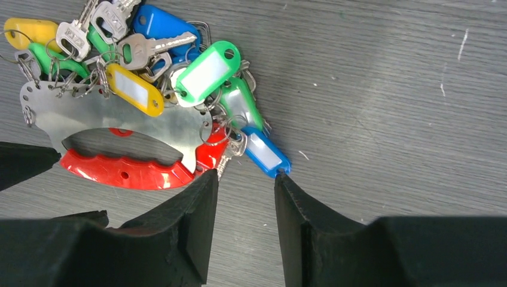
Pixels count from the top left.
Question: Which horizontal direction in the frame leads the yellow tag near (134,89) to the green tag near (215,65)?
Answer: Right

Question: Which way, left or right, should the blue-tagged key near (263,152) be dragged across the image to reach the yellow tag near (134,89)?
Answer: Left

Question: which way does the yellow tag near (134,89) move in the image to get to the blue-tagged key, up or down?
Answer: Down

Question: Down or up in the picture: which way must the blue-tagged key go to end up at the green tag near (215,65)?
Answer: Up

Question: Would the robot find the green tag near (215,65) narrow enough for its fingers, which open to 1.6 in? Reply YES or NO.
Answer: YES

